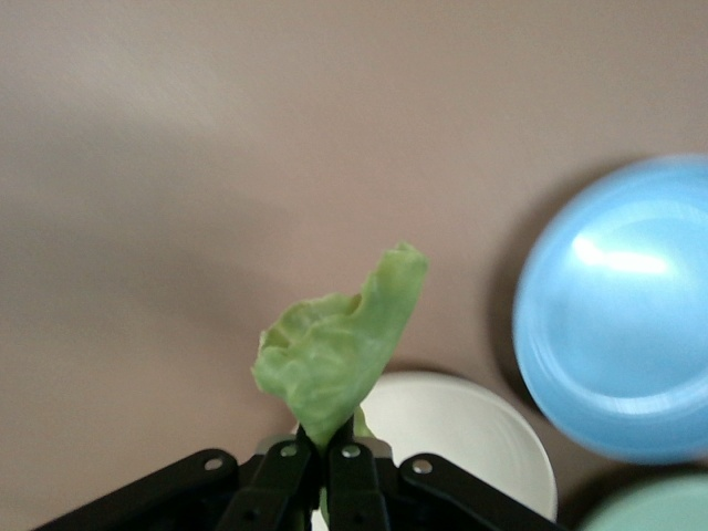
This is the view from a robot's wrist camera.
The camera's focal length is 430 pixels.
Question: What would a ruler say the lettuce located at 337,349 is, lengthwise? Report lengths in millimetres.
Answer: 69

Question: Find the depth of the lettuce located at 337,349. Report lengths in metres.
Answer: 0.145

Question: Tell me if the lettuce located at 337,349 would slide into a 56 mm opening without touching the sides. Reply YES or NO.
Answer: YES

